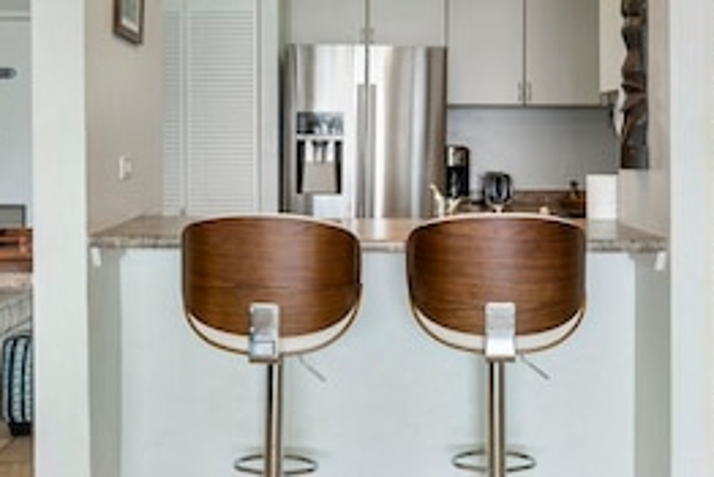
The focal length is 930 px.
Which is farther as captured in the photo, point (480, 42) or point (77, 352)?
point (480, 42)

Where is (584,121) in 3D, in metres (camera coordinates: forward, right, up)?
(5.42, 1.35, 0.70)

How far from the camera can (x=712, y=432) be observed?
8.16 ft

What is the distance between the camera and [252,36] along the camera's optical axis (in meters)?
4.72

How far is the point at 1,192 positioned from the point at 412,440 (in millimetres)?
3273

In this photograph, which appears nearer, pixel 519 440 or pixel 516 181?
pixel 519 440

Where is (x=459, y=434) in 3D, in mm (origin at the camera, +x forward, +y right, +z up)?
(2843, 311, -585)

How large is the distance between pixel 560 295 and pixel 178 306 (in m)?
1.17

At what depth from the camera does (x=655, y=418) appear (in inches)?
103

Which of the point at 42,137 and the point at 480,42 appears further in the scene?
the point at 480,42

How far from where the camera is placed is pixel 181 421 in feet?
9.49

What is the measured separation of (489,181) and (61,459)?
2438 mm

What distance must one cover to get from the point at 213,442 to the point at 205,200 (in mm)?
2161

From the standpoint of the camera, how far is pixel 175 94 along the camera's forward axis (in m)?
4.77

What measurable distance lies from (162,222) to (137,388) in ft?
1.70

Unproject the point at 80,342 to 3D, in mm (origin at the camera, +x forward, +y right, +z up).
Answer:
(2547, -741, -272)

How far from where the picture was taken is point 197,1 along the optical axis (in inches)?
186

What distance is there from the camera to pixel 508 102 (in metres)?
5.05

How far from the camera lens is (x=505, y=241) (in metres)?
2.25

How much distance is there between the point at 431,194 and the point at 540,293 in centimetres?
257

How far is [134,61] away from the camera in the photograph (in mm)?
2970
